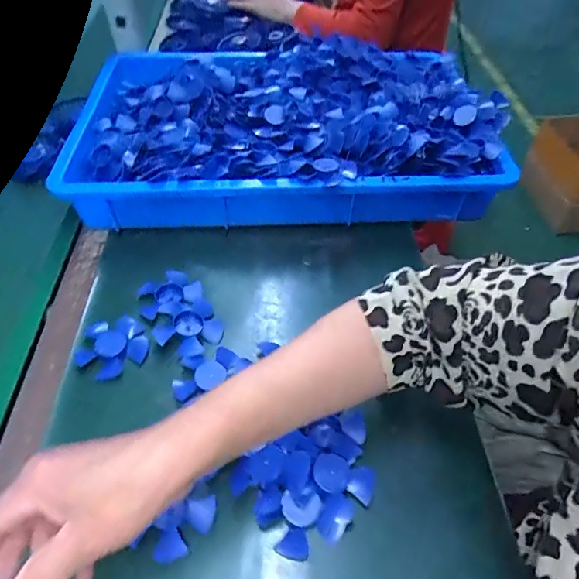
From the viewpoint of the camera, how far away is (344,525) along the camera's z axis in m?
0.363

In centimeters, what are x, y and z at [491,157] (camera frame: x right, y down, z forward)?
(25.3, -16.5, 56.2)

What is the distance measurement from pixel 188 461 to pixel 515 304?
8.71 inches

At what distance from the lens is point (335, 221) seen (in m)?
0.579

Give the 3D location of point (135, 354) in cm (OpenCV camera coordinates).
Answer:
(-15.8, 6.6, 45.9)

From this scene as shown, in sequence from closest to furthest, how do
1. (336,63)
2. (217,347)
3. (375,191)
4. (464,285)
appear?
(464,285), (217,347), (375,191), (336,63)

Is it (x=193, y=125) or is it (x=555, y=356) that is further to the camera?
(x=193, y=125)

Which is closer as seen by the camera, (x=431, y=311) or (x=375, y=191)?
(x=431, y=311)

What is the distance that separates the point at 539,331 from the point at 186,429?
0.217 m

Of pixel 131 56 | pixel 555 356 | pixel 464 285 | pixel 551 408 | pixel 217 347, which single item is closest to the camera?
pixel 555 356

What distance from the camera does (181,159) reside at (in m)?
0.545

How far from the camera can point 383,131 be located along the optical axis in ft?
1.846

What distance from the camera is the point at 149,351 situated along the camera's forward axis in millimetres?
463

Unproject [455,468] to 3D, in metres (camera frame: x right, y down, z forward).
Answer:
(0.144, 0.156, 0.389)

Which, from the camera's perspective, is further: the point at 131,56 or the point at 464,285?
the point at 131,56

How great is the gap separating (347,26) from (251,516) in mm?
879

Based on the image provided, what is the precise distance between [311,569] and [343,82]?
1.832 feet

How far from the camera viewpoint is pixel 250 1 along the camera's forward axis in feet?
3.553

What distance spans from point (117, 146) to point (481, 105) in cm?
47.9

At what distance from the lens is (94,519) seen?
247 millimetres

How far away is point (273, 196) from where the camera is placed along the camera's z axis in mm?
534

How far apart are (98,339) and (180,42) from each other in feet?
2.324

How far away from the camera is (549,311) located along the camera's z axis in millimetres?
261
